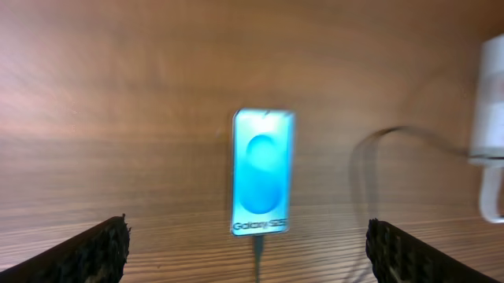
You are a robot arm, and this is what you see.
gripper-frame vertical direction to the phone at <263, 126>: down
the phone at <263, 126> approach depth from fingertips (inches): 7.6
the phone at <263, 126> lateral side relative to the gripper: right
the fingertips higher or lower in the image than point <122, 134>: lower
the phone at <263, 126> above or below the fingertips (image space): above
